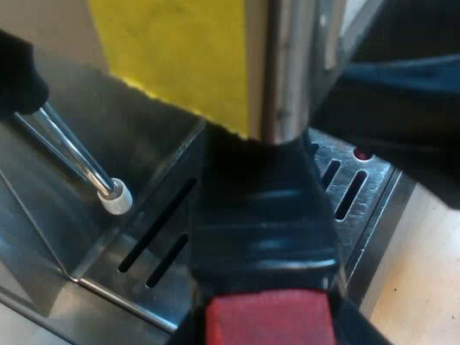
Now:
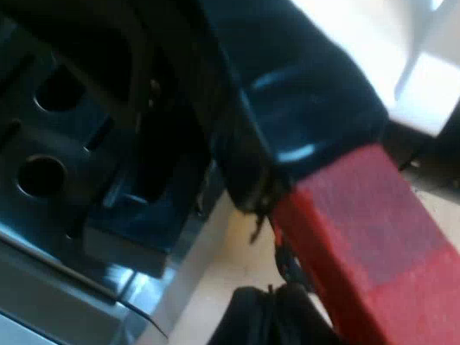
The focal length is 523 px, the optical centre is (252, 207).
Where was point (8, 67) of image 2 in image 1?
[191, 190]
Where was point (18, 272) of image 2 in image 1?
out of view
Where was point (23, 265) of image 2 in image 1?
out of view
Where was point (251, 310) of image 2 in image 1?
on the gripper
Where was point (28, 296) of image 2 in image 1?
out of view
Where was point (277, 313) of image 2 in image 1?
on the gripper
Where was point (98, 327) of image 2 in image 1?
out of view
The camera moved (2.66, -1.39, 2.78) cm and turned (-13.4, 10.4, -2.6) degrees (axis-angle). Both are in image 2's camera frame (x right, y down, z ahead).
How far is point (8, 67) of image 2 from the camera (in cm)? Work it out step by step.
Same point in image 1: (191, 190)
Lens distortion: small
Without the rotation = (191, 190) rotated by (13.4, -10.4, 2.6) degrees = (91, 55)
Disparity in x = 91 - 8 = 83 px
Pixels from centre = 91 - 252 = -161 px
Depth = (focal length * move right - pixels from centre * move ahead) / disparity = (523 * 2.66 - (-161) * 2.78) / 83 = (1391.18 - (-447.58)) / 83 = 1838.76 / 83 = 22.2 cm
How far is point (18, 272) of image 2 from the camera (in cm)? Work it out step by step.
Same point in image 1: out of view, so can't triangulate
Depth ≈ 20.2 cm
